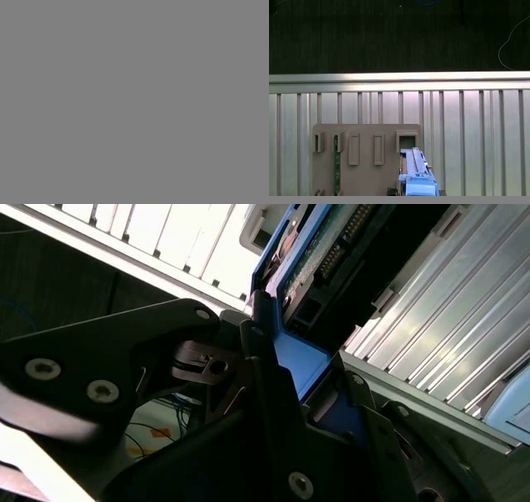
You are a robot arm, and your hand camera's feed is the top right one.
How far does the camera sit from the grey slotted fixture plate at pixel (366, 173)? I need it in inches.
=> That's 15.9 in.
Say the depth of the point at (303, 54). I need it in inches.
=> The depth is 49.5 in.
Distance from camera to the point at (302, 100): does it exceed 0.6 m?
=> Nope.
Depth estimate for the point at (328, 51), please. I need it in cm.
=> That's 125.9 cm.
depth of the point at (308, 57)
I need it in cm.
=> Looks like 125.7 cm.
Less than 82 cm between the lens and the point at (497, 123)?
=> Yep.
